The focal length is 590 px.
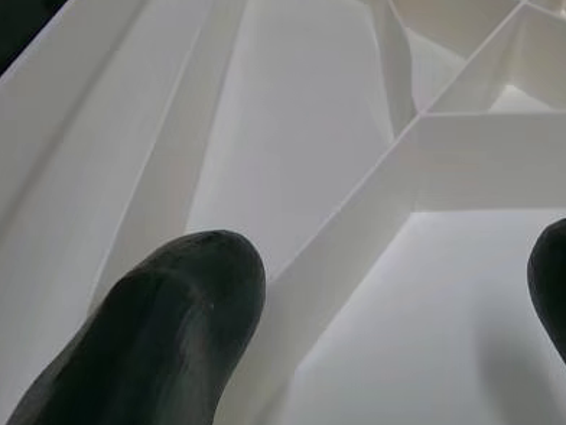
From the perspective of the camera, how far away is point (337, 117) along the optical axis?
0.643ft

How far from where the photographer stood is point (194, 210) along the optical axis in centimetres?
16.1

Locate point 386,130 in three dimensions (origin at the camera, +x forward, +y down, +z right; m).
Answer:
(0.188, -0.026, 0.034)

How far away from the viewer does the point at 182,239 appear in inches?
3.74

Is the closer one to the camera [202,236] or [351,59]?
[202,236]

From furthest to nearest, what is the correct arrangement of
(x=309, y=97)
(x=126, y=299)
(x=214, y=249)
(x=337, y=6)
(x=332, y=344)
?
(x=337, y=6)
(x=309, y=97)
(x=332, y=344)
(x=214, y=249)
(x=126, y=299)

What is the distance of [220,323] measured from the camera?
3.25 inches

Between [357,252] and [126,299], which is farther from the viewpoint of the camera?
[357,252]

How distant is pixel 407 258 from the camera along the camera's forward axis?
0.148m

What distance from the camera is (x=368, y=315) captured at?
13.5cm

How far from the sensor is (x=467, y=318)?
0.132m

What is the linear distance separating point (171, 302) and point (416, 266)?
8.8 centimetres

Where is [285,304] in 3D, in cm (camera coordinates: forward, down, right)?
(11.9, 1.9, 0.1)

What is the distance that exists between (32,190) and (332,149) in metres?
0.084

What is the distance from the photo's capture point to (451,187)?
0.515 ft

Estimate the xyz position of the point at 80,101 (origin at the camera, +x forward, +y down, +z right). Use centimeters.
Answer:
(19.9, -3.6, -6.6)

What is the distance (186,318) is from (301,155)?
11.4 centimetres

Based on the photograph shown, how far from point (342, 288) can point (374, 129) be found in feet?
0.232

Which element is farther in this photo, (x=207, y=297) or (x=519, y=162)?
(x=519, y=162)

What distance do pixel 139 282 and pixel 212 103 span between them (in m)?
0.134

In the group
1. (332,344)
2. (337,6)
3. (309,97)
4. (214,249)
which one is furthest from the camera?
(337,6)

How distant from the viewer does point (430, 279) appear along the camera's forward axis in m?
0.142

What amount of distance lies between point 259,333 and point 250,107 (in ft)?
0.349
